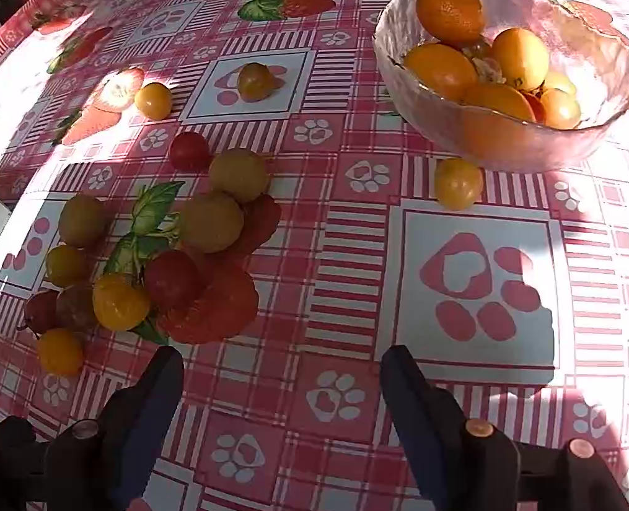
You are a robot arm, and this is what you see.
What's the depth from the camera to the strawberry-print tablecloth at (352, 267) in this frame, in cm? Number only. 14.5
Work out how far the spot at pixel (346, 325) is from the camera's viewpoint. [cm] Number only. 13.5
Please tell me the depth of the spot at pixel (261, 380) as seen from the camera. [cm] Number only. 13.0
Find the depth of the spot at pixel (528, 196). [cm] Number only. 14.6
